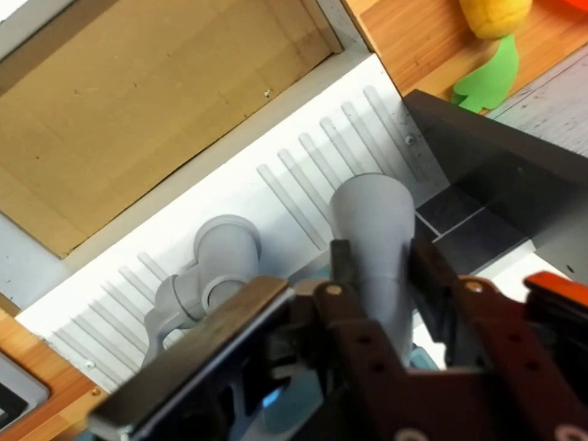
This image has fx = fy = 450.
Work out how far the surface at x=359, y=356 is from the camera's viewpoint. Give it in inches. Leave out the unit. 3.6
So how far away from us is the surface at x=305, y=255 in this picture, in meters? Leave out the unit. 0.347
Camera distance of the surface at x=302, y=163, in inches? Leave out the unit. 12.6
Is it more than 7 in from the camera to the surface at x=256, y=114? yes
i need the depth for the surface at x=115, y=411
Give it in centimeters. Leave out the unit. 8.4
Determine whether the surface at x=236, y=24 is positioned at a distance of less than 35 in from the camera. yes
